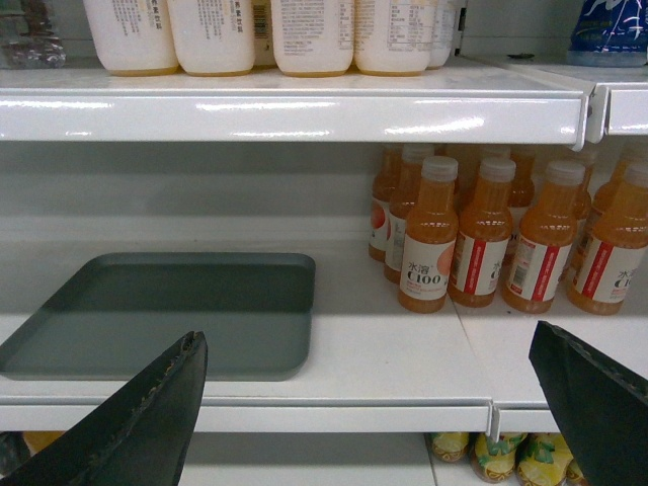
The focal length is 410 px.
Please report the distance between the lens and the spot at column 532, row 193. Measure in cm. Roughly is fine. Return JSON.
Answer: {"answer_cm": 51}
From this vantage point, how far off is the spot at column 451, row 188 in cm? Roughly is fine. Return JSON.
Answer: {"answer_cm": 46}
Is the spot at column 317, row 249 further back in the scene than the spot at column 542, row 137? Return JSON.
Answer: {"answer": true}
camera to the spot at column 134, row 42 distance pls
Measure in cm. Roughly is fine. Return JSON.
Answer: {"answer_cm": 32}
Tell me whether the spot at column 197, row 356 is closer to the camera than the spot at column 509, row 62. Return JSON.
Answer: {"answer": true}
